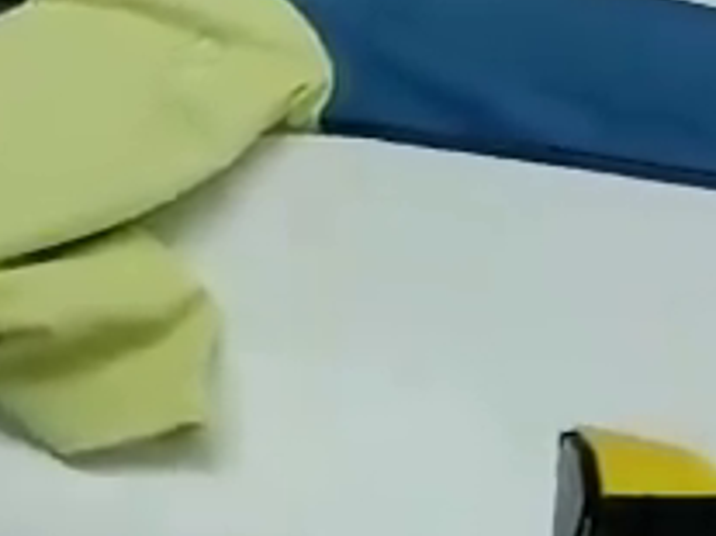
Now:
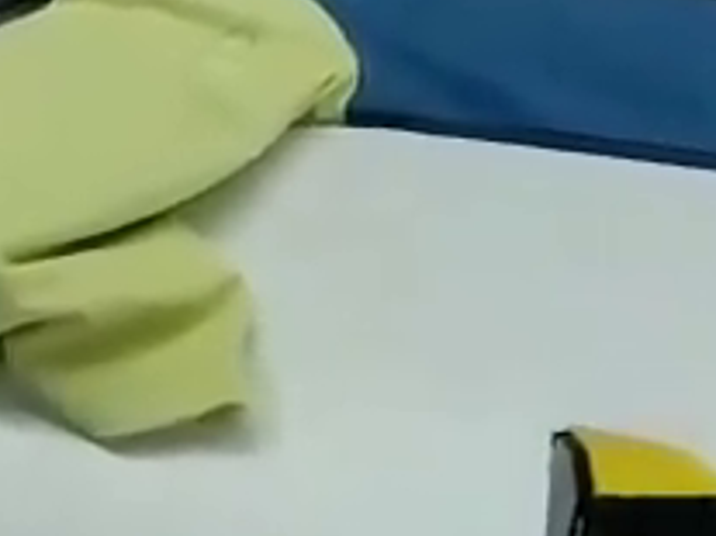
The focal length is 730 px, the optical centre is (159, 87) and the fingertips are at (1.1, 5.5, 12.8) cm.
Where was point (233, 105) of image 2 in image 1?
[204, 111]
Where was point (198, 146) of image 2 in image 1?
[168, 154]
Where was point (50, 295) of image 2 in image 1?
[11, 306]
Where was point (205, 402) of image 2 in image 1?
[165, 421]
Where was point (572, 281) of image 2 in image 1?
[549, 299]
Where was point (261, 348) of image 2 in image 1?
[226, 363]
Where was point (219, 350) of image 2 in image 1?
[182, 367]
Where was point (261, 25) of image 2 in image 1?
[235, 29]
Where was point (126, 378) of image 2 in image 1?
[87, 393]
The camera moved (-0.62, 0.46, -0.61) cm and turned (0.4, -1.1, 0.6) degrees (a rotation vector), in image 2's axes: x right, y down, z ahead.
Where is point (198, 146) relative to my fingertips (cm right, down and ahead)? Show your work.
Same point in image 1: (168, 154)
Lens distortion: small
With the camera's turn undone = (168, 154) rotated by (-0.4, 1.1, -0.6) degrees = (183, 159)
Parallax in x = 183 − 198 = -15 px
Pixels from centre = 183 − 159 = 24 px
Depth = (focal length × move right − pixels from centre × move ahead) ÷ parallax = (730 × (-0.62) − 24 × (-0.61)) ÷ (-15) = (-452.6 − (-14.64)) ÷ (-15) = -437.96 ÷ (-15) = 29.2 cm
Right of the camera = (x − centre x) × depth ÷ focal length = (198 − 159) × 29.2 ÷ 730 = 1.6 cm
Down from the camera = (y − centre y) × depth ÷ focal length = (146 − 87) × 29.2 ÷ 730 = 2.4 cm
From the fingertips = (right, down, depth) − fingertips = (1.6, 2.4, 29.2) − (1.1, 5.5, 12.8) = (0.5, -3.1, 16.4) cm
If I closed now, would that point be between the fingertips? no
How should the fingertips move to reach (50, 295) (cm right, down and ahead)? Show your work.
Same point in image 1: (11, 306)
Lens distortion: too large to triangulate
Estimated depth ≈ 21.5 cm
Right of the camera ≈ -3.3 cm
Down from the camera ≈ 6.4 cm
From the fingertips = (right, down, depth) − fingertips = (-3.3, 6.4, 21.5) − (1.1, 5.5, 12.8) = (-4.4, 0.9, 8.7) cm
If I closed now, would that point be between the fingertips? no
